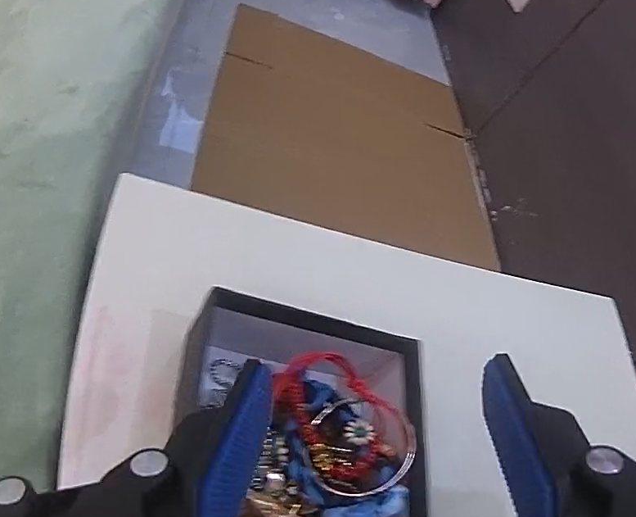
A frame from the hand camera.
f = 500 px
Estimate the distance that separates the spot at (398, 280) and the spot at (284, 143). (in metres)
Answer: About 0.73 m apart.
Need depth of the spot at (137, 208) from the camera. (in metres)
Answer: Somewhere near 0.28 m.
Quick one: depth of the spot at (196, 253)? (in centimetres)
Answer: It's about 28 cm away.
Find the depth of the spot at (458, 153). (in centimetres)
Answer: Roughly 126 cm from the viewpoint.
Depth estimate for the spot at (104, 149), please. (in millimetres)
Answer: Roughly 304 mm from the viewpoint.
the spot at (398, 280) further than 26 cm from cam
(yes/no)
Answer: yes
